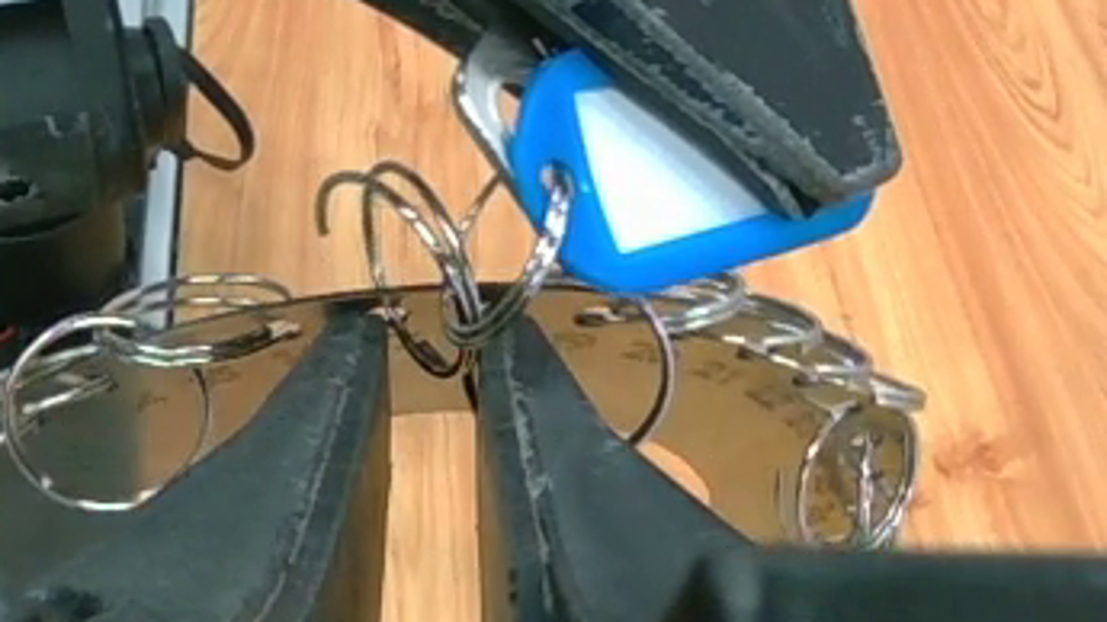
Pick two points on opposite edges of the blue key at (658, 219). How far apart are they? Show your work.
Actual size ≈ 1.5 cm
Endpoints: (622, 293), (695, 146)
Size in pixels = √((695 − 622)² + (293 − 146)²) = 164 px
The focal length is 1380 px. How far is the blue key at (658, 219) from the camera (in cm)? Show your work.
Depth = focal length × actual size / size in pixels = 1380 × 1.5 / 164 = 12.6 cm
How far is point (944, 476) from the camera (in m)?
0.48
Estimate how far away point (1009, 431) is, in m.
0.50
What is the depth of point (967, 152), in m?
0.58
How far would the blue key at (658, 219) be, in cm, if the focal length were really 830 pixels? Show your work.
Depth = focal length × actual size / size in pixels = 830 × 1.5 / 164 = 7.6 cm
